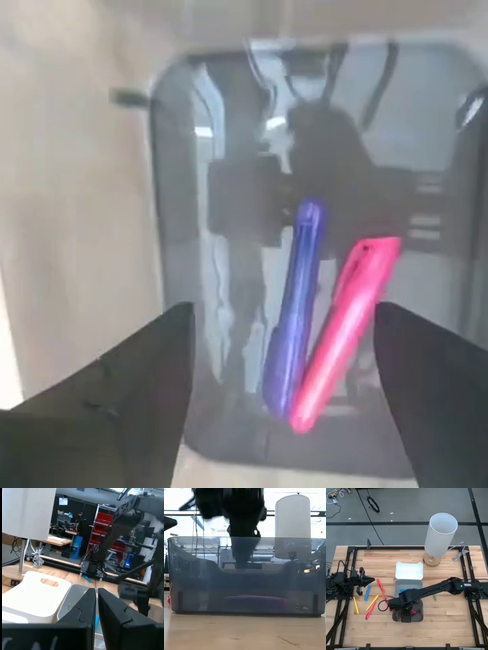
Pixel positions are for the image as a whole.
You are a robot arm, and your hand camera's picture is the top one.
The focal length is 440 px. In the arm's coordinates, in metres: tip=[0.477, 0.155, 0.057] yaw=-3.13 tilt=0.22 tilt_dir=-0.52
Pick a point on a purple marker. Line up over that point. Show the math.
Purple marker: pixel (289, 301)
Going straight down, the gripper lands at: (304, 258)
Gap right in the image: about -0.005 m
Gap up in the image: about -0.019 m
Image right, in the arm's axes = (cos(yaw), sin(yaw)) = (cos(-3.13), sin(-3.13)) = (-1.000, -0.012)
Image up, in the arm's axes = (-sin(yaw), cos(yaw)) = (0.012, -1.000)
Move = gap right * image right + gap up * image up = -0.005 * (-1.000, -0.012) + (-0.019) * (0.012, -1.000) = (0.005, 0.019) m
Goal = tip + move = (0.477, 0.155) + (0.005, 0.019) = (0.482, 0.174) m
Length of the move = sqrt(0.005^2 + 0.019^2) = 0.01965 m
Already lined up (within 0.02 m)? 0.01965 < 0.02, so yes
